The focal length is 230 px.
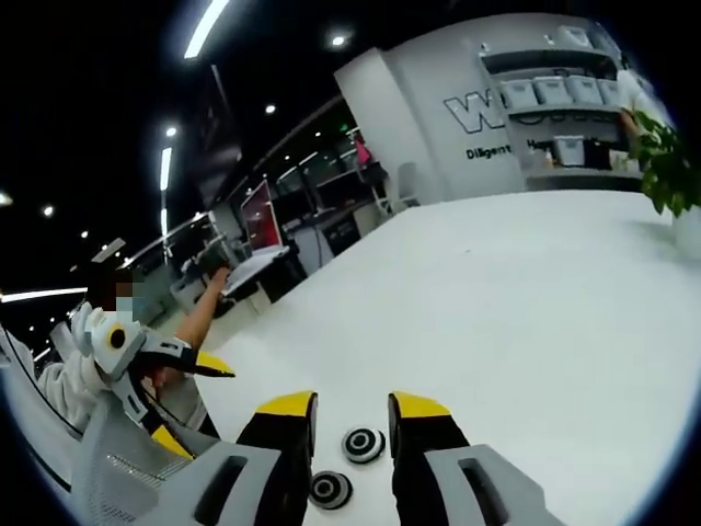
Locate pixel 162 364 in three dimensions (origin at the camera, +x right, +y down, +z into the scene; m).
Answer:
(-0.227, 0.102, 0.192)

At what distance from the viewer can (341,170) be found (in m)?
3.064

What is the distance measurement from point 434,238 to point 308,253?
175.2 centimetres

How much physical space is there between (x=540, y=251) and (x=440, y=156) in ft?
6.925

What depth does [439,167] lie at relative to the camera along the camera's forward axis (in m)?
2.072

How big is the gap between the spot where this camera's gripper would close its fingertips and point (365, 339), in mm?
241

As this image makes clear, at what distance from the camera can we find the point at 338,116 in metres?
2.598

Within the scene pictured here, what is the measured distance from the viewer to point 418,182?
215.1cm

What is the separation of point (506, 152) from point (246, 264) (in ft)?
7.932

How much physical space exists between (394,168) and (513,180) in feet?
5.213

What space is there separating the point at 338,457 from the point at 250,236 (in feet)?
2.996

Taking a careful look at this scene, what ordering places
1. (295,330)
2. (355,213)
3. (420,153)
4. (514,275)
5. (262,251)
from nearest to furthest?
(514,275) < (295,330) < (262,251) < (420,153) < (355,213)

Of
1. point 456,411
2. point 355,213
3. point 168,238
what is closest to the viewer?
point 456,411

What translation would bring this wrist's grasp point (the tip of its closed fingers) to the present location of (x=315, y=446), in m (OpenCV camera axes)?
(-0.046, 0.129, 0.085)

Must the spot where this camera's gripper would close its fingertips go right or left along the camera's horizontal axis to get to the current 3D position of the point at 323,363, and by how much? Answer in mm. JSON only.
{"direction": "left", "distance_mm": 51}

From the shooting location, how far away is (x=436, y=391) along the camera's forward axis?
0.226 metres

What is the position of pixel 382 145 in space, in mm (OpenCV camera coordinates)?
(316, -1429, 2171)

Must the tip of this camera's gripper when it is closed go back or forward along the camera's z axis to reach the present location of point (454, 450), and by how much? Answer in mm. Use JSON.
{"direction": "back", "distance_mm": 75}

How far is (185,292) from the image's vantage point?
3.009m

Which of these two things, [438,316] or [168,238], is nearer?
[438,316]

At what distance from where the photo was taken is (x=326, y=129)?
2.805 m

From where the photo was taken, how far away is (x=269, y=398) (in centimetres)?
30.8

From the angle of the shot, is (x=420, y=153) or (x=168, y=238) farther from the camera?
(x=168, y=238)

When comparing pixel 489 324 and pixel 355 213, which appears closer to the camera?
pixel 489 324

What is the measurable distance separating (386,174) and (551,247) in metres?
2.245

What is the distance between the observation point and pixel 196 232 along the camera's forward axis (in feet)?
11.931

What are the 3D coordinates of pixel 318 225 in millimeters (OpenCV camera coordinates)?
(-344, -523, 2207)
